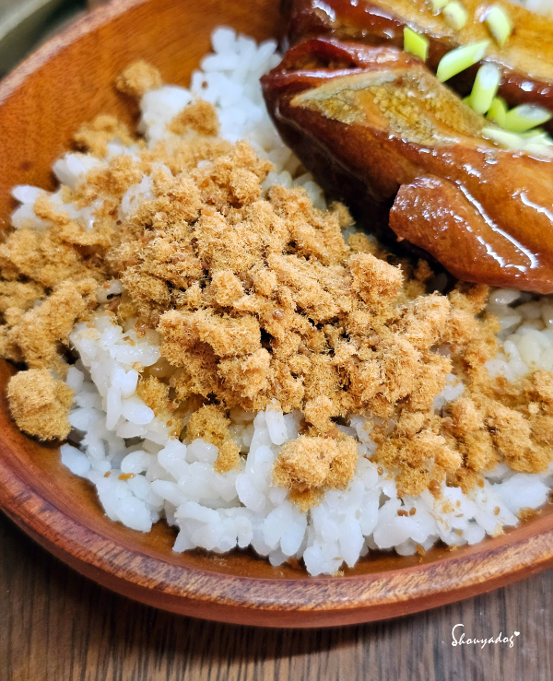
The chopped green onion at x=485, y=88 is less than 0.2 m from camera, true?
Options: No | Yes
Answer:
Yes
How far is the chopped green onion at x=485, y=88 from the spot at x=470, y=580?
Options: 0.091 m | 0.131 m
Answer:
0.091 m
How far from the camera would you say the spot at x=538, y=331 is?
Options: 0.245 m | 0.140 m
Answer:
0.140 m
